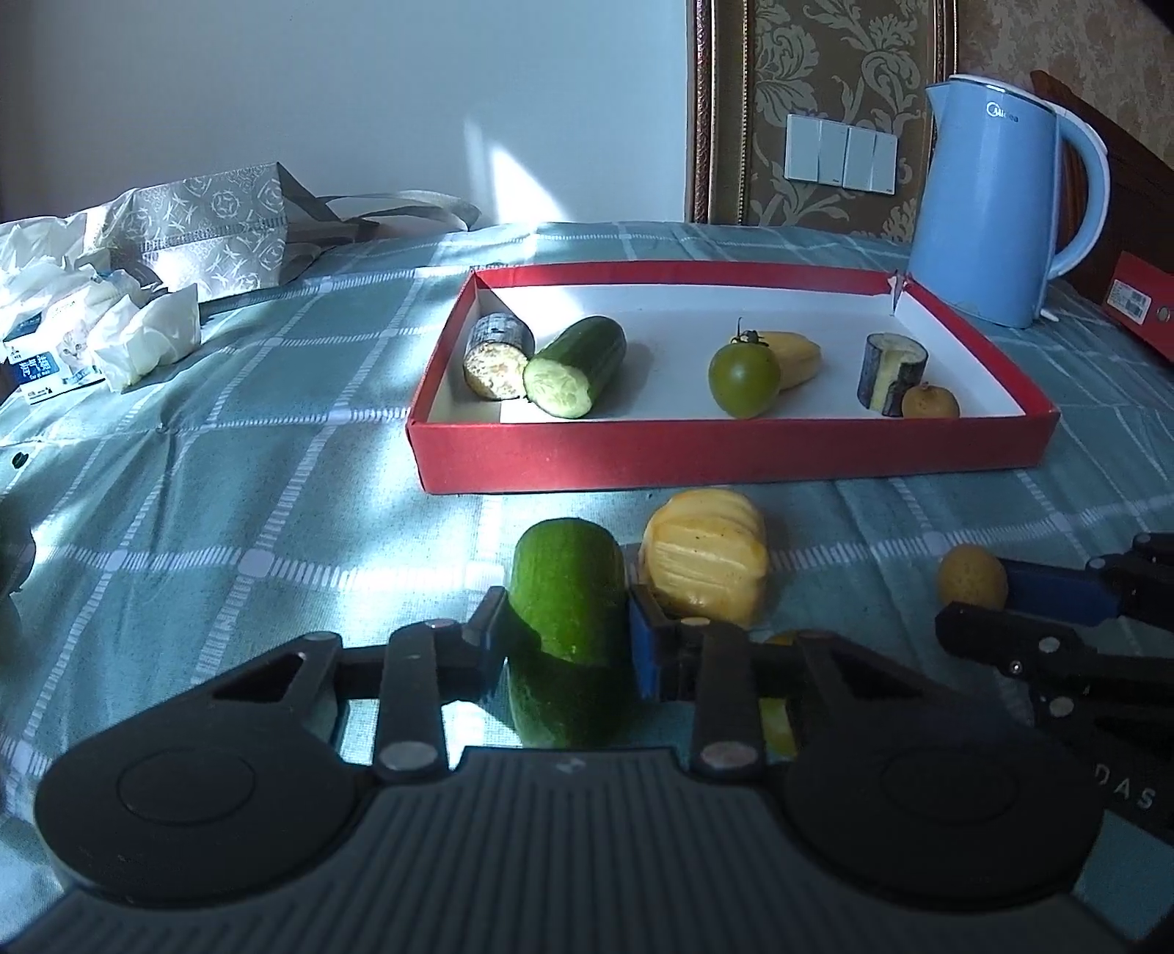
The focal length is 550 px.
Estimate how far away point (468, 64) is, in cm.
56.0
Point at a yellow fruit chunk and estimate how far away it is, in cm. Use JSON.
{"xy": [703, 551], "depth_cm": 16.2}
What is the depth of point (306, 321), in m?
0.374
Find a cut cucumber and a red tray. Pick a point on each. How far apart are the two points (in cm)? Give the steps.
Cut cucumber: at (564, 379), depth ≈ 23.4 cm
Red tray: at (658, 428), depth ≈ 19.5 cm
Gap in the image plane ≈ 4.2 cm
Depth gap = 23.4 - 19.5 = 3.9 cm
Total distance = √(gap in the image plane² + depth gap²) = √(4.2² + 3.9²) = 5.7 cm
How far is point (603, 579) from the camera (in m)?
0.141
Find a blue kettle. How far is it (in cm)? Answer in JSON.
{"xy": [984, 253], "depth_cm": 36.0}
